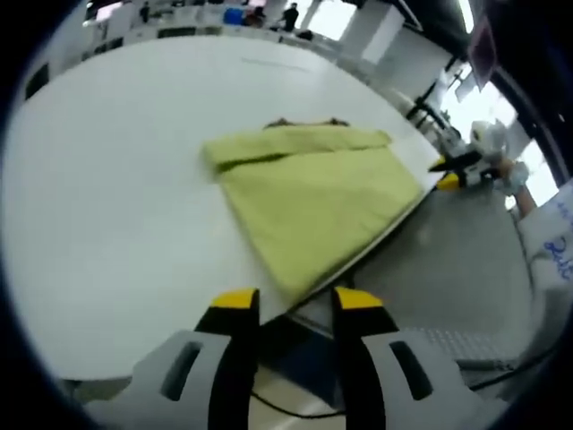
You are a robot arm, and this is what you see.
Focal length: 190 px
Kindly provide the distance between the spot at pixel 320,258 and the yellow-green garment @ 309,193. (in inches) 2.8
What's the camera depth reading for the spot at pixel 199,94 (inches)? 9.7
Need depth of the yellow-green garment @ 309,193 from the camera. (in inches) 7.6
distance the spot at pixel 306,107 and the spot at pixel 261,300
(in inches) 13.4
